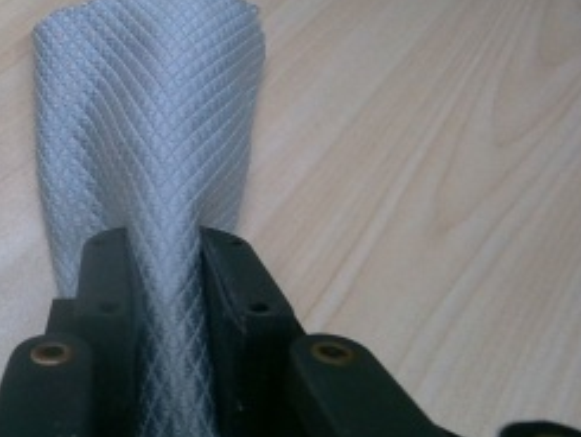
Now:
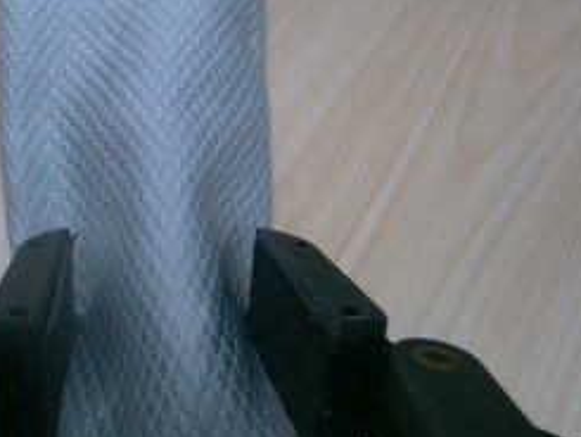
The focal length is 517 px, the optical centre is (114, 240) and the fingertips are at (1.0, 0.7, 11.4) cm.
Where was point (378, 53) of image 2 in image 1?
[363, 113]
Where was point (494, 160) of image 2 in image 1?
[467, 226]
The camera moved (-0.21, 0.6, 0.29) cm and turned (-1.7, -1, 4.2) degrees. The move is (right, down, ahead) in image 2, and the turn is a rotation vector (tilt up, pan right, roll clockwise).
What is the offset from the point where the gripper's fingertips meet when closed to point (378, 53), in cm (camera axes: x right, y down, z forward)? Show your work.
Same point in image 1: (363, 113)
Lens distortion: small
Corrected for the turn = (363, 113) rotated by (1.7, 1, -4.2) degrees = (366, 77)
Parallax in y = 77 − 53 = 24 px
Pixels from centre = 77 − 240 = -163 px
Depth = (focal length × move down − pixels from centre × move ahead) ÷ parallax = (517 × 0.6 − (-163) × 0.29) ÷ 24 = (310.2 − (-47.27)) ÷ 24 = 357.47 ÷ 24 = 14.9 cm
Right of the camera = (x − centre x) × depth ÷ focal length = (378 − 114) × 14.9 ÷ 517 = 7.6 cm
Down from the camera = (y − centre y) × depth ÷ focal length = (53 − 240) × 14.9 ÷ 517 = -5.4 cm
Offset = (right, down, depth) − fingertips = (7.6, -5.4, 14.9) − (1.0, 0.7, 11.4) = (6.6, -6.1, 3.5) cm
Would the fingertips close on that exact spot? no
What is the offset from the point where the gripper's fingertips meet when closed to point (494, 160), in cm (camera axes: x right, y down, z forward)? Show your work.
Same point in image 1: (467, 226)
Lens distortion: small
Corrected for the turn = (467, 226) rotated by (1.7, 1, -4.2) degrees = (479, 184)
Parallax in y = 184 − 160 = 24 px
Pixels from centre = 184 − 240 = -56 px
Depth = (focal length × move down − pixels from centre × move ahead) ÷ parallax = (517 × 0.6 − (-56) × 0.29) ÷ 24 = (310.2 − (-16.24)) ÷ 24 = 326.44 ÷ 24 = 13.6 cm
Right of the camera = (x − centre x) × depth ÷ focal length = (494 − 114) × 13.6 ÷ 517 = 10.0 cm
Down from the camera = (y − centre y) × depth ÷ focal length = (160 − 240) × 13.6 ÷ 517 = -2.1 cm
Offset = (right, down, depth) − fingertips = (10.0, -2.1, 13.6) − (1.0, 0.7, 11.4) = (9.0, -2.8, 2.2) cm
Would the fingertips close on that exact spot? no
